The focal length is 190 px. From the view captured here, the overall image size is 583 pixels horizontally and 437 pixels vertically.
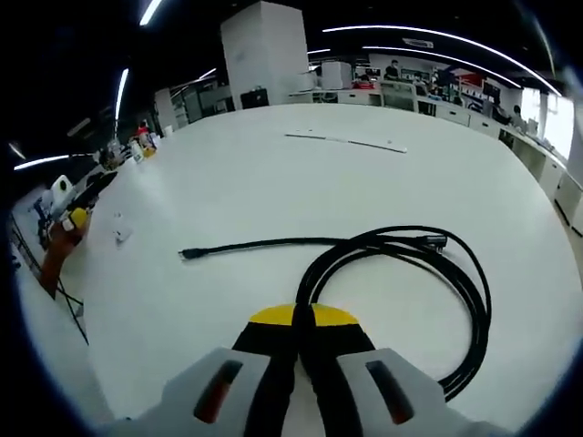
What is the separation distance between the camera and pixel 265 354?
61 millimetres

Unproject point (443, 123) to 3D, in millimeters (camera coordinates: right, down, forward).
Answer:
(559, -393, 535)

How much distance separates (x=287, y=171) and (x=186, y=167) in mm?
303

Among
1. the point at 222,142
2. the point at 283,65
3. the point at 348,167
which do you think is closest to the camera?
the point at 348,167

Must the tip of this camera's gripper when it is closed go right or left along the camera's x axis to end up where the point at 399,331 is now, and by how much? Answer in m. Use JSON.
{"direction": "right", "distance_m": 0.057}

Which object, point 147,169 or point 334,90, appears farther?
point 334,90

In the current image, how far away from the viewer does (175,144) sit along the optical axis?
0.782 metres

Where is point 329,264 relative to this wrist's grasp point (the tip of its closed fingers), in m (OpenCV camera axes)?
(0.011, -0.020, 0.030)

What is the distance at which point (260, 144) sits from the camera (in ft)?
1.425

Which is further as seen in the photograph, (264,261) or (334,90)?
(334,90)

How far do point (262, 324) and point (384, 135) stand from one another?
0.462 metres

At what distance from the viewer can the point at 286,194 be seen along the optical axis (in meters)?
0.249

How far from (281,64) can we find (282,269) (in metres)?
3.378

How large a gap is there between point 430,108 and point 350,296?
233.2 cm

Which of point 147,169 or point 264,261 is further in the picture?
point 147,169

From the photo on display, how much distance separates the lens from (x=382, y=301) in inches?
4.99

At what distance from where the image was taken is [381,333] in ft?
0.356

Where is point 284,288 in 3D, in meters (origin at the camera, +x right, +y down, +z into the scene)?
(-0.014, 0.053, 0.148)

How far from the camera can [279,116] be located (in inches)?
27.69

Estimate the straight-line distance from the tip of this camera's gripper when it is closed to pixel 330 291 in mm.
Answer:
17

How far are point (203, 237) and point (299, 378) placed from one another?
0.593 feet

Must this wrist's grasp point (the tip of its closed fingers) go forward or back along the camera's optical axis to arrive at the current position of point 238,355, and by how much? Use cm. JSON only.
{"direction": "back", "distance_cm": 7.2}

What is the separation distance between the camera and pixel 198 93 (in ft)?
13.981

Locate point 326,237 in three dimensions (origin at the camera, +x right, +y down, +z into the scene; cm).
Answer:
(2.3, 1.4, 18.4)

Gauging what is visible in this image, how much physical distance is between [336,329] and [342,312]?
0.061ft

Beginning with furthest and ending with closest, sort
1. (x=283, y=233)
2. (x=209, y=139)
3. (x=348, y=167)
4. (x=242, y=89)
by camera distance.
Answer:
(x=242, y=89), (x=209, y=139), (x=348, y=167), (x=283, y=233)

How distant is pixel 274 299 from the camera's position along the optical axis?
14.1 centimetres
